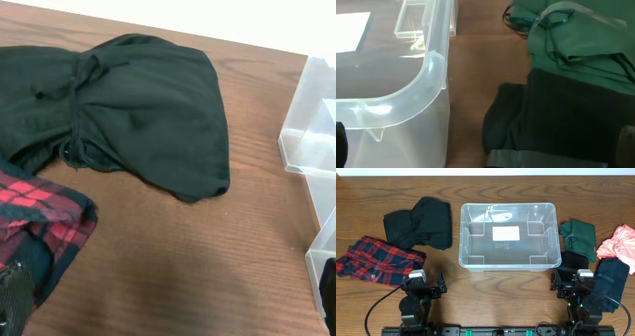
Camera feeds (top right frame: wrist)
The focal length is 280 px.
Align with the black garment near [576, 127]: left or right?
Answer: right
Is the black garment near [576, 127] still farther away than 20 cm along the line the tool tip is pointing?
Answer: no
